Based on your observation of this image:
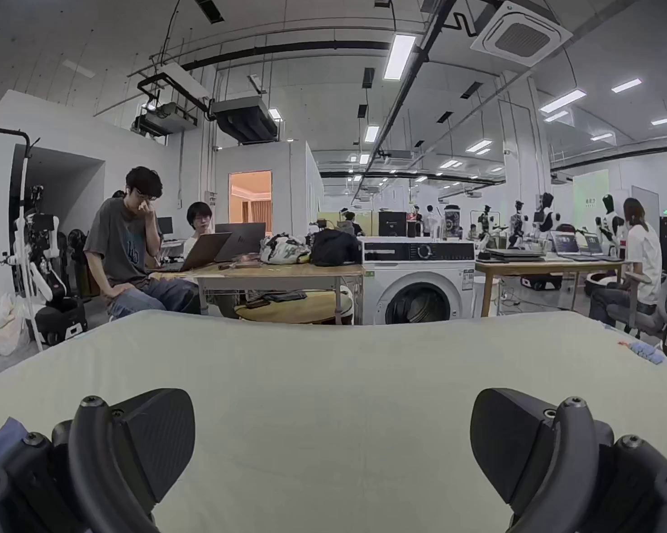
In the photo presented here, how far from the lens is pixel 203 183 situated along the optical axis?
531.6 centimetres

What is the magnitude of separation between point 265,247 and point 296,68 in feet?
20.79

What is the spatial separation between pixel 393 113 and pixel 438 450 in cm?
648.1

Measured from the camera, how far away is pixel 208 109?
4.57 m

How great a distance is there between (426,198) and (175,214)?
23.356ft

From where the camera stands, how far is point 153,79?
9.451 feet

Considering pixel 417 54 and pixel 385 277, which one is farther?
pixel 417 54

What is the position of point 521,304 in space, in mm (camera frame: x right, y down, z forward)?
(2417, 482, 2737)

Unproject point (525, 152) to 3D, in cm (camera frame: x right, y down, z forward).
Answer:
(483.8, -287.3, 489.4)

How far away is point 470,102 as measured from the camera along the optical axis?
6.50 m

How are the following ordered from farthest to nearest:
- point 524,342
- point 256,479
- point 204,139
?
point 204,139 → point 524,342 → point 256,479

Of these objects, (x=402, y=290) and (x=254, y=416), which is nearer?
(x=254, y=416)

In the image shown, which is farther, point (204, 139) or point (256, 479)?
point (204, 139)

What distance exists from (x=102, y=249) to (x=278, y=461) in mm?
1444

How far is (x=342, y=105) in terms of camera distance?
7.08 m

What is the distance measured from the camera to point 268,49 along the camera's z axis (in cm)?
286.6

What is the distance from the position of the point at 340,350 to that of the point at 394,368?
0.18 metres

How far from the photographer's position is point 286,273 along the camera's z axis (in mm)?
1070

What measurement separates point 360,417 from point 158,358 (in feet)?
1.85

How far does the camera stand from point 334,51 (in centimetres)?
464.4

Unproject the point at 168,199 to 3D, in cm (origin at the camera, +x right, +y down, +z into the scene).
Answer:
(-371.4, -151.2, 490.4)

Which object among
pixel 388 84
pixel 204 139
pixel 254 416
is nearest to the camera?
pixel 254 416

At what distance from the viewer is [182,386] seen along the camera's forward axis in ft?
1.56
